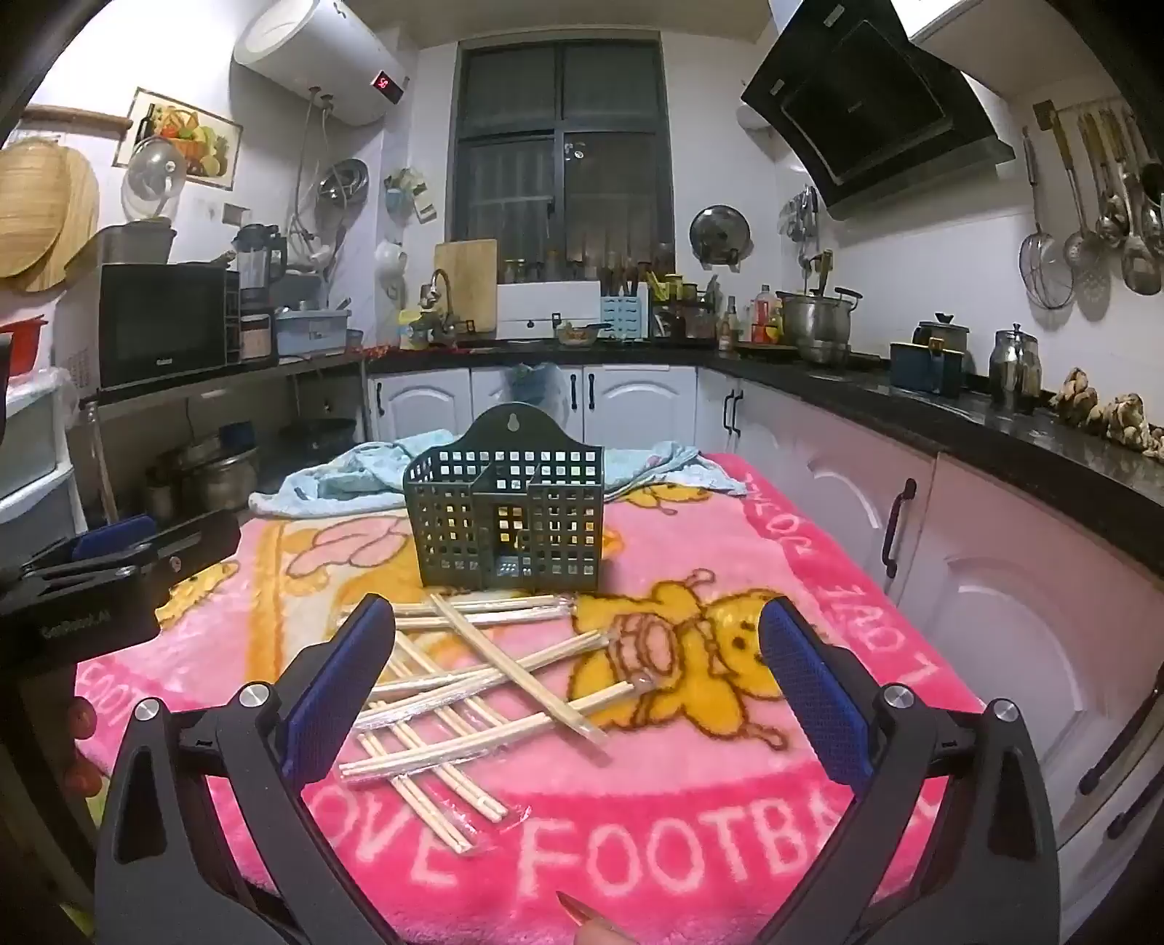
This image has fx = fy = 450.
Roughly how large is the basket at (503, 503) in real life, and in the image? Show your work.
Physical size ~ 17.3 cm
Opposite edges: (503, 404), (503, 587)
Apparent size = 587 - 404 = 183 px
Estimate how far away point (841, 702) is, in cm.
6.7
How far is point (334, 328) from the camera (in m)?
1.39
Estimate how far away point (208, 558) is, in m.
0.12
